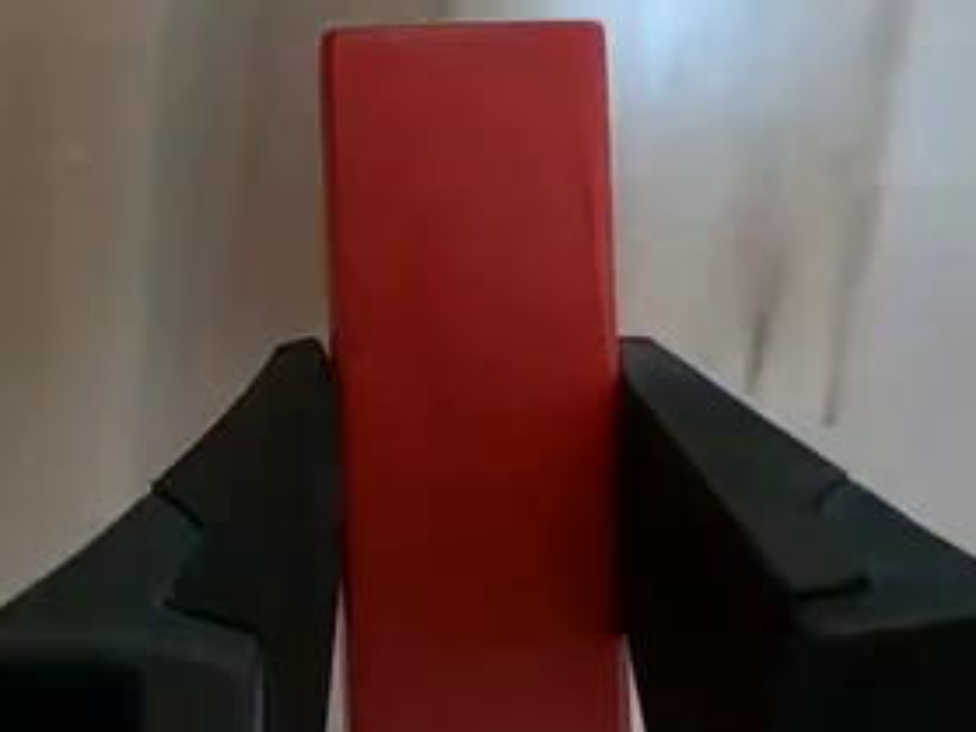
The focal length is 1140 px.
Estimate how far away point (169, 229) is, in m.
0.138
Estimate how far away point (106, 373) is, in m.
0.141
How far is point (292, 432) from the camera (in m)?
0.084
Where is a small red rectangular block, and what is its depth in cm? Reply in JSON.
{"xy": [467, 106], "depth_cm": 9.1}
